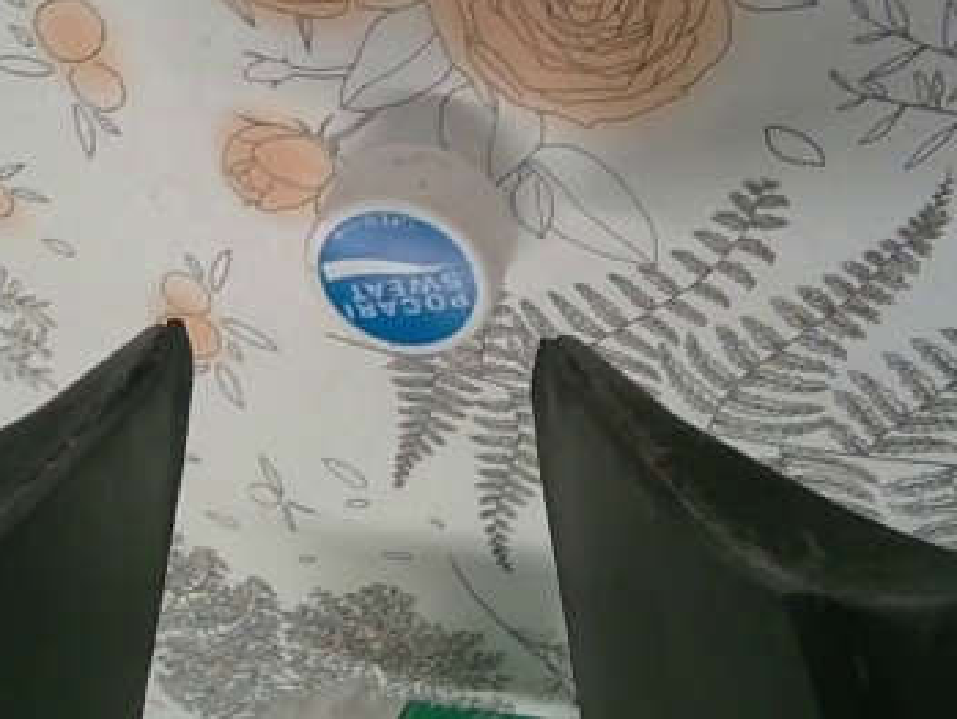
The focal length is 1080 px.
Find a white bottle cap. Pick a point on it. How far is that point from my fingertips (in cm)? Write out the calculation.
Where the fingertips would meet: at (357, 351), depth ≈ 14.9 cm
White bottle cap: at (415, 231), depth ≈ 15.2 cm
Forward = object depth − fingertip depth = 15.2 − 14.9 = 0.3 cm
Right of the fingertips ≈ 0.8 cm
Down from the fingertips ≈ -1.6 cm
Total distance = √(forward² + right² + down²) = √(0.3² + 0.8² + (-1.6)²) = 1.8 cm
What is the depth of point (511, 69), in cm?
15.3
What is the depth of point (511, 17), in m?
0.148
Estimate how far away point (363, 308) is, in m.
0.161
